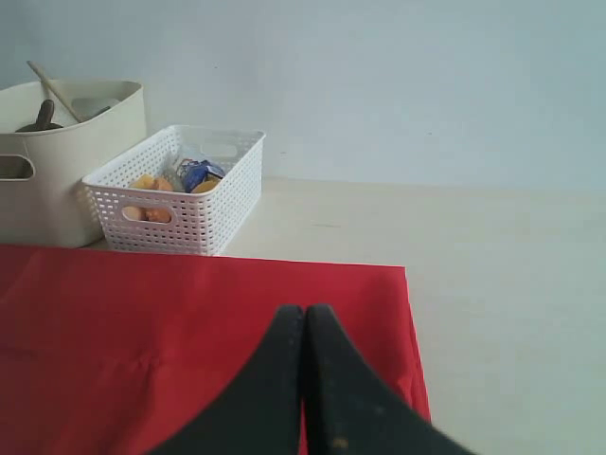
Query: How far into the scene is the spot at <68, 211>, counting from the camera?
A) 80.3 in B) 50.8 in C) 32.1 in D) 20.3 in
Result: D) 20.3 in
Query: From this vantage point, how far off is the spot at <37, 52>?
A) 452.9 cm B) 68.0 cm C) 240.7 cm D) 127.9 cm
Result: B) 68.0 cm
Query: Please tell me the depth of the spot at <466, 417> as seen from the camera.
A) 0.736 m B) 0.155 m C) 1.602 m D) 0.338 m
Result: D) 0.338 m
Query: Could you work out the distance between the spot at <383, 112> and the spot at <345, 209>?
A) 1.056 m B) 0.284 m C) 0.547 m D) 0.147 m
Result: D) 0.147 m
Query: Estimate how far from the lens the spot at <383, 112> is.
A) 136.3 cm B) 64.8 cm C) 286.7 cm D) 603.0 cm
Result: B) 64.8 cm
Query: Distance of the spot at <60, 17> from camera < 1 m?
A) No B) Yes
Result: B) Yes
